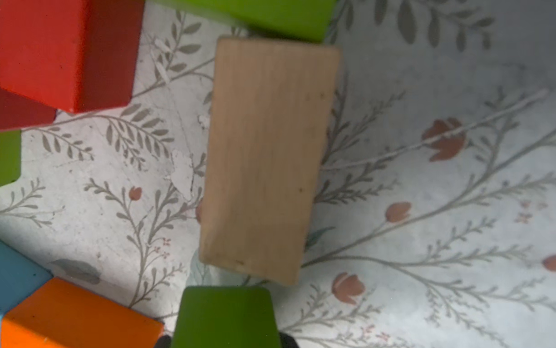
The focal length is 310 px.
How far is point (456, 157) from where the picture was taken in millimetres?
104

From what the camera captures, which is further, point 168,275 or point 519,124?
point 168,275

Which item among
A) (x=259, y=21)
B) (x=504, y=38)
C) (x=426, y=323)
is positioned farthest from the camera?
(x=426, y=323)

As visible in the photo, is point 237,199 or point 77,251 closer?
point 237,199

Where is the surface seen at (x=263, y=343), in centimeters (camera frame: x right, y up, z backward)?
(-0.5, -4.3, -8.4)

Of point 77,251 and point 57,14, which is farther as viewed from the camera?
point 77,251

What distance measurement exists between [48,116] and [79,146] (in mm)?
15

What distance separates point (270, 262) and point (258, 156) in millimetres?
28

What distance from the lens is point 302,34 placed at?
2.83 inches

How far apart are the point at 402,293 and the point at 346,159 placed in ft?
0.16

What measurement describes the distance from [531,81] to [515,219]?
0.04m

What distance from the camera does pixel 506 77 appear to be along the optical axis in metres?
0.10

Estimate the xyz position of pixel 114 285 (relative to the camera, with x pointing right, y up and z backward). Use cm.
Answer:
(-7.6, -4.8, -13.0)

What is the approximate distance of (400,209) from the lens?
10.9 cm

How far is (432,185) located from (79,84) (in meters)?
0.11

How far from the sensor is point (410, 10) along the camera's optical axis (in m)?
0.10

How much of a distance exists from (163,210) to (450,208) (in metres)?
0.10

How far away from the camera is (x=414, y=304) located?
117 millimetres

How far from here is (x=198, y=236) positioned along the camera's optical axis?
4.69 inches

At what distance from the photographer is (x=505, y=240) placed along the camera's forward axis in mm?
108

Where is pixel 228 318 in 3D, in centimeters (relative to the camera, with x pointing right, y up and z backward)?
(-1.6, -4.1, -9.2)

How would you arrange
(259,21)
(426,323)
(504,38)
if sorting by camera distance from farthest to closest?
1. (426,323)
2. (504,38)
3. (259,21)

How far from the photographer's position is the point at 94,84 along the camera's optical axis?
3.40 inches
